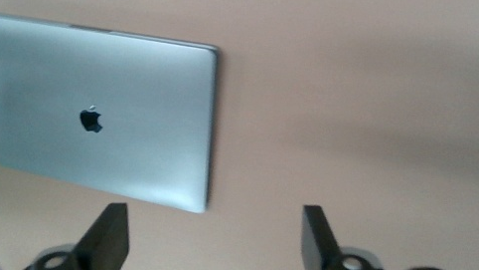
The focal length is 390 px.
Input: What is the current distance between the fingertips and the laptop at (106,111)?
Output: ~334 millimetres
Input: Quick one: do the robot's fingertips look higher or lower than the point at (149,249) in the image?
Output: higher
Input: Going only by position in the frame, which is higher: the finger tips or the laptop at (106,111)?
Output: the laptop at (106,111)
